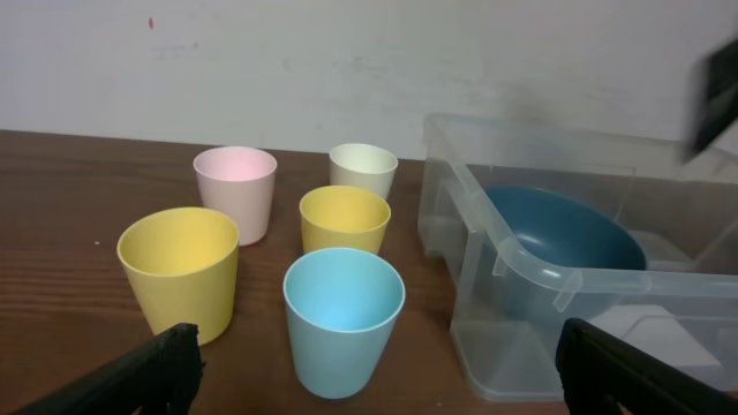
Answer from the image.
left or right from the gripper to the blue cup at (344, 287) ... left
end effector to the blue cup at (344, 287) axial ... 15 cm
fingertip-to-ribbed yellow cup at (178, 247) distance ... 25 cm
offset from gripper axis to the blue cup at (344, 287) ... left by 2 cm / down by 10 cm
